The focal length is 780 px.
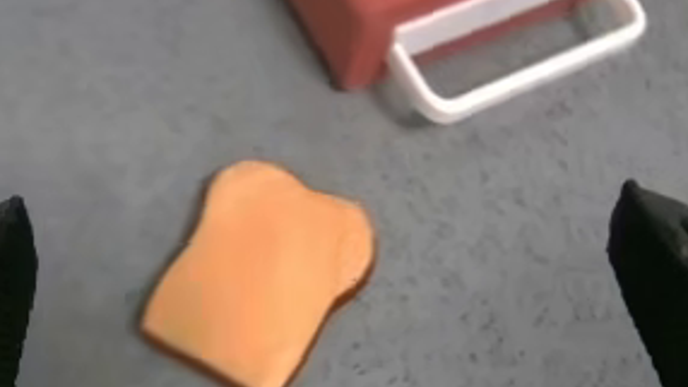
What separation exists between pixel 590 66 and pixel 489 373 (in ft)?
0.694

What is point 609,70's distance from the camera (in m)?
0.507

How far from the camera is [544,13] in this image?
1.658 feet

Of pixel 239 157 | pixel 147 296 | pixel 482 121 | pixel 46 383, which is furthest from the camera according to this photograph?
pixel 482 121

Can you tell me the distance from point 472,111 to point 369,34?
0.073m

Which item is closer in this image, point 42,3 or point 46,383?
point 46,383

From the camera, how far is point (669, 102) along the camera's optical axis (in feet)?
1.653

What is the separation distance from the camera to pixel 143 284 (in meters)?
0.405

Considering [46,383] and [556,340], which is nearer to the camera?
[46,383]

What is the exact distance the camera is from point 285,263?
39.7 centimetres

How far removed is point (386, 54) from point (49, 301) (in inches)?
8.95

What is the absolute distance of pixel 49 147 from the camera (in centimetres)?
43.1

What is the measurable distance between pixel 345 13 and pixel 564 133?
0.156 metres

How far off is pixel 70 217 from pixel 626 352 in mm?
311

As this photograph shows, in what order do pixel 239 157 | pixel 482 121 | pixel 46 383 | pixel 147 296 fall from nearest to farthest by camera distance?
pixel 46 383
pixel 147 296
pixel 239 157
pixel 482 121

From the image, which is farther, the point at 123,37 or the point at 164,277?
the point at 123,37

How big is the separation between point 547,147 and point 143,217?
0.240m

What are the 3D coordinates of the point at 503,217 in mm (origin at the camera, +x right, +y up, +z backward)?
(89, -15, -453)

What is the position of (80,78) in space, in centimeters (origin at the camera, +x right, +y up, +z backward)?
(-15.7, 6.8, -45.3)

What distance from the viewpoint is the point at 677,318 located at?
10.7 centimetres

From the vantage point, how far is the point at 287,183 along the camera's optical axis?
0.416 metres

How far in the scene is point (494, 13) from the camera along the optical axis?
0.462 metres

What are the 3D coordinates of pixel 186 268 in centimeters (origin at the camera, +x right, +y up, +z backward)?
(-8.1, -3.8, -39.0)
